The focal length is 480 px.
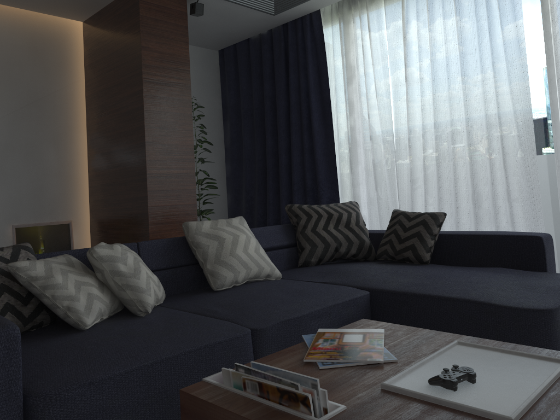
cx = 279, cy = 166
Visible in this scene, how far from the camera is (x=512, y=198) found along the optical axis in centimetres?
343

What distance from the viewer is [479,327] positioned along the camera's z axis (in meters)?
2.14

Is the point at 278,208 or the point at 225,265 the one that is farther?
the point at 278,208

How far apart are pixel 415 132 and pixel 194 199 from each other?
1.92 metres

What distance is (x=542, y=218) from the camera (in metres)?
3.32

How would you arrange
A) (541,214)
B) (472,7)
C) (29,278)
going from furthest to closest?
(472,7) → (541,214) → (29,278)

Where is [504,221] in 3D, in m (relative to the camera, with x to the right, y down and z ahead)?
(1.64, 0.40, 3.52)

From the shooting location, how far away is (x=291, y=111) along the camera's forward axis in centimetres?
483

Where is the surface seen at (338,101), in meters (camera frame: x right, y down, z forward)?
(0.55, -0.62, 4.55)

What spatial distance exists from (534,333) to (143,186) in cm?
281

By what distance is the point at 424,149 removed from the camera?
3.93 m

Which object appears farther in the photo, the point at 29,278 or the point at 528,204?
the point at 528,204

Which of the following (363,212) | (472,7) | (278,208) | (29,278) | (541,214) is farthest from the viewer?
(278,208)

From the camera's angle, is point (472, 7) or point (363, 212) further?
point (363, 212)

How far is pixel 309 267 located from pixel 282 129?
6.61 feet

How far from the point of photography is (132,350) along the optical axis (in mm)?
1655

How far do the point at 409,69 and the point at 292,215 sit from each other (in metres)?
1.60

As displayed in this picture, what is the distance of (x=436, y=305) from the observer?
2.28 meters

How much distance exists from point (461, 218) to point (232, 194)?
2657 millimetres

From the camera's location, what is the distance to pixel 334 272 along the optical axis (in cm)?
296

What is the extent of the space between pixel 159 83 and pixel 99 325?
2.32 metres

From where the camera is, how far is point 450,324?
7.32 ft

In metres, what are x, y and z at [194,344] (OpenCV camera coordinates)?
(-0.30, 0.64, 1.73)
